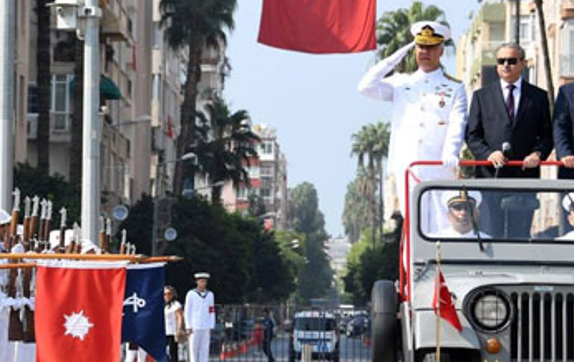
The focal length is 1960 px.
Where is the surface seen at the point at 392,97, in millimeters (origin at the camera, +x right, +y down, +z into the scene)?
(869, -691, 16239)

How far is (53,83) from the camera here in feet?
254

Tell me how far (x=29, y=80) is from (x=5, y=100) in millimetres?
38649

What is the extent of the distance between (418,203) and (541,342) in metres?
1.71

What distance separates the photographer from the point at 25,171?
202 ft

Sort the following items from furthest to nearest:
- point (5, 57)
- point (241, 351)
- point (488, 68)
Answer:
point (241, 351), point (5, 57), point (488, 68)

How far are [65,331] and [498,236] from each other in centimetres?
382

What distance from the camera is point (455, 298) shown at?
13.7m

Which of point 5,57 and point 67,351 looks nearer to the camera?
point 67,351

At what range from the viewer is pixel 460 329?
13615 mm

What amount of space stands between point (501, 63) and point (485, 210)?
137cm

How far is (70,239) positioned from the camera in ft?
76.2

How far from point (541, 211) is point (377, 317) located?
4.92 feet

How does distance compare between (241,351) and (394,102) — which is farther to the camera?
(241,351)

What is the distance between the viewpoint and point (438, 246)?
14428mm

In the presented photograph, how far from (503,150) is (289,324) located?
147 feet

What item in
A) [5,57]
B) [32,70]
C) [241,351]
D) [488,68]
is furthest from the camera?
[32,70]

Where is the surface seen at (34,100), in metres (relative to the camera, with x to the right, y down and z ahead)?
(-9.14, -2.91, 70.56)

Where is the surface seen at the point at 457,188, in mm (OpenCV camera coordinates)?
(1278, 57, 14803)

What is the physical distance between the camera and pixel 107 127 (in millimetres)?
79384

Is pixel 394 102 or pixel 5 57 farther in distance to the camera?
pixel 5 57

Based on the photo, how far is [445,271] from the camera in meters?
14.4

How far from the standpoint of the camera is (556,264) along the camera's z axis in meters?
14.5
